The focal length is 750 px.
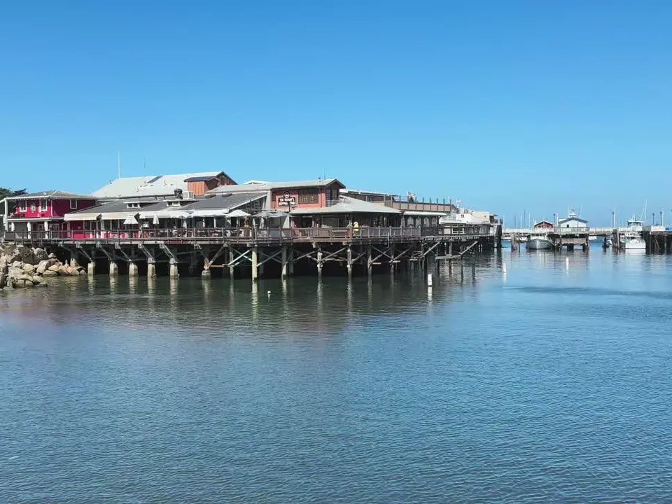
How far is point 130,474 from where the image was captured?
19300mm

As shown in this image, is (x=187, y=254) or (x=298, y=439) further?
(x=187, y=254)

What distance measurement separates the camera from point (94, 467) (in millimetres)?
19735

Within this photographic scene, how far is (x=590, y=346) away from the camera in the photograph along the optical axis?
35.7 meters

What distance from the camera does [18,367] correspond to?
30.9m

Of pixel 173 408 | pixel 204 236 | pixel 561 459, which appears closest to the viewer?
pixel 561 459

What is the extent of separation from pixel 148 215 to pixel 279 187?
42.7 ft

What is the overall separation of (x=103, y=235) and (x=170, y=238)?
9813 mm

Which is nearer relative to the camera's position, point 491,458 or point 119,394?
point 491,458

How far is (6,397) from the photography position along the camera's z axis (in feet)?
85.9

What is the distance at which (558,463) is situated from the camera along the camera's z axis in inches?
793

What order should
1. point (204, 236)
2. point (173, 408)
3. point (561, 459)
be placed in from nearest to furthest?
point (561, 459), point (173, 408), point (204, 236)

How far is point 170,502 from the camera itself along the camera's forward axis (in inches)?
694

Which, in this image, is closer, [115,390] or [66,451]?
[66,451]

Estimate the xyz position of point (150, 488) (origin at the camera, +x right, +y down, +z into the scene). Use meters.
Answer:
(-4.55, 5.80, 18.45)

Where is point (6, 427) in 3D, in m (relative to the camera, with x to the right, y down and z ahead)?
(-10.06, 5.36, 22.87)

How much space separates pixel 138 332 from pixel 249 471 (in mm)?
21494

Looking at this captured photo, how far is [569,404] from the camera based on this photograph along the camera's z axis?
83.8 feet

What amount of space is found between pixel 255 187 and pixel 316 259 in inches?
540

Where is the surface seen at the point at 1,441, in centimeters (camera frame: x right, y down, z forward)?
(-965, 547, 2161)

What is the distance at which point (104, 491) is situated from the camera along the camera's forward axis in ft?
59.7

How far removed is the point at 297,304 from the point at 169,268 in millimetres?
30237

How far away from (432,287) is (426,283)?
245 cm
